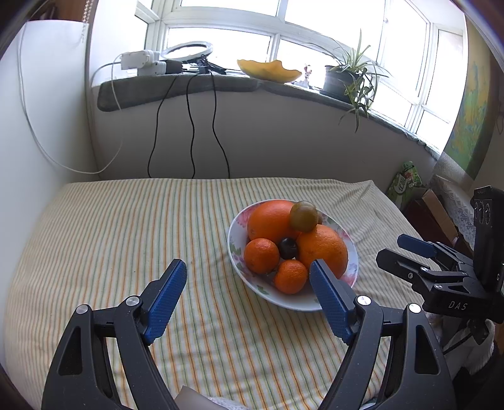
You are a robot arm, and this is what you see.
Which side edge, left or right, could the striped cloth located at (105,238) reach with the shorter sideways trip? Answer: left
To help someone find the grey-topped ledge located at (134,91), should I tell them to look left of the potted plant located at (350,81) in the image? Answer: yes
